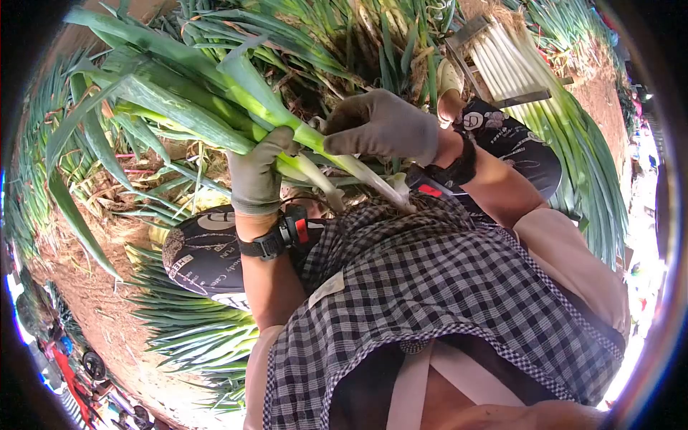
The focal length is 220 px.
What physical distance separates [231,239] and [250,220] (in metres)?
0.09

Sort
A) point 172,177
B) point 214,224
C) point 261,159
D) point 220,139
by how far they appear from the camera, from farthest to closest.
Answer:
1. point 172,177
2. point 214,224
3. point 261,159
4. point 220,139

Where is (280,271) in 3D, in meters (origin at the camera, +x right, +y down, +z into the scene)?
(-0.082, 0.083, 0.304)

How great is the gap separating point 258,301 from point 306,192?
0.41 metres

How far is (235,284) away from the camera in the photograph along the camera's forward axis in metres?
0.31

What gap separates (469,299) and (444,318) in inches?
1.29

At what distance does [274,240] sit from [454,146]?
9.77 inches

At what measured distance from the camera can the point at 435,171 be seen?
25.5 centimetres

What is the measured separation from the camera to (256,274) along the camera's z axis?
0.29 meters

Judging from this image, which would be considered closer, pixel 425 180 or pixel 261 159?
pixel 261 159

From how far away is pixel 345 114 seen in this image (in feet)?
0.75

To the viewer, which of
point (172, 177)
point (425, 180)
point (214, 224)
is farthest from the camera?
point (172, 177)

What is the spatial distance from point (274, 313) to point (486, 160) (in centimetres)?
36.3

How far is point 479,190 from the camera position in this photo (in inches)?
9.60

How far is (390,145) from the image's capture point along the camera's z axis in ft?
0.70

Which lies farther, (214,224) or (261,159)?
(214,224)

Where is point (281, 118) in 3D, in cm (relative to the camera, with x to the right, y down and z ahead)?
(-5.9, -10.0, 20.9)

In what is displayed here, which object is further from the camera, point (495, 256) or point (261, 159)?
point (261, 159)

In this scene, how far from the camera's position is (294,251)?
0.33 m

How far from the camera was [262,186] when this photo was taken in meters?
0.24

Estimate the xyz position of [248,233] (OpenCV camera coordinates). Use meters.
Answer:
(-0.115, 0.024, 0.266)

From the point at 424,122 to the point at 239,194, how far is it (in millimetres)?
220

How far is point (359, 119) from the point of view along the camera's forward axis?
0.750 ft
